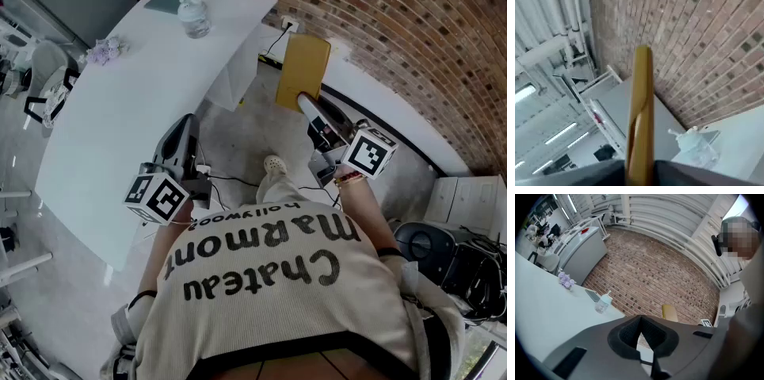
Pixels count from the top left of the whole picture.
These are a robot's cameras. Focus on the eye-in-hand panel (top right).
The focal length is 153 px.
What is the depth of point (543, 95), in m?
3.087
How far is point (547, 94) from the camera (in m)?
3.105
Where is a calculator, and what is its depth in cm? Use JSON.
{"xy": [639, 125], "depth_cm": 10.9}
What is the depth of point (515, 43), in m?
1.744
